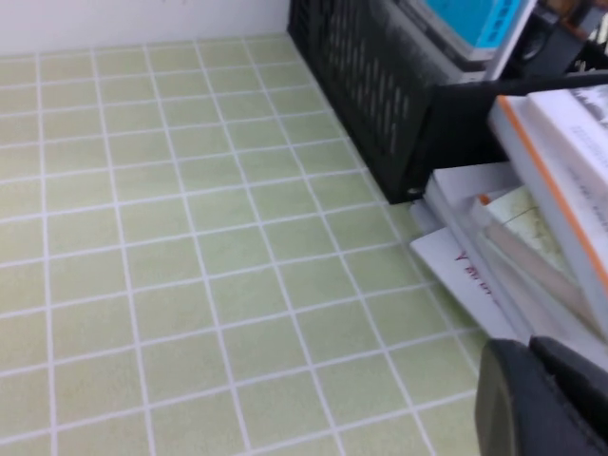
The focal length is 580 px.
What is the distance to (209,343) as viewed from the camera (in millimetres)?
347

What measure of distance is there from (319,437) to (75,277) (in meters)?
0.183

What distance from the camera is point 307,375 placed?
0.339 meters

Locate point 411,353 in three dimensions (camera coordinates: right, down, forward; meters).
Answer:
(0.065, 0.074, 0.355)

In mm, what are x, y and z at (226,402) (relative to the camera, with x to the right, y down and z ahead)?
(-44, 94, 323)

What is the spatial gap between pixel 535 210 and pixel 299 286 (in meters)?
0.152

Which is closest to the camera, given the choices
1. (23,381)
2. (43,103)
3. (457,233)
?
(23,381)

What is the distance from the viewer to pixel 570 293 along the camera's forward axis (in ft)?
1.015

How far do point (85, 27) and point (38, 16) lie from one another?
39 mm

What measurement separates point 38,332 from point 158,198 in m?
0.128

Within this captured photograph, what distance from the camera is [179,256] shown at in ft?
1.281

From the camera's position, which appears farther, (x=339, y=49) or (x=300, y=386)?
(x=339, y=49)

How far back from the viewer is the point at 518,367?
99 millimetres

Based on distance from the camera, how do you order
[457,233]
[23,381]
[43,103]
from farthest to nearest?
[43,103], [457,233], [23,381]

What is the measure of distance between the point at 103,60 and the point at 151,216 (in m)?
0.209

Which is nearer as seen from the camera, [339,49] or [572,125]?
[572,125]

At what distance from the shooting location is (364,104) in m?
0.463

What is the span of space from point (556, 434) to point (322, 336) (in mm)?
281

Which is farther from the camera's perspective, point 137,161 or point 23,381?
point 137,161

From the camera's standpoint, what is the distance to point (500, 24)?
0.353 metres

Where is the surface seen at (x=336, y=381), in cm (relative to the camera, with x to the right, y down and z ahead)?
(1.8, 8.7, 33.8)

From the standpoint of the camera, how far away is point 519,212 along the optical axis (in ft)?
1.106

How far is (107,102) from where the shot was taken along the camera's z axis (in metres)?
0.498
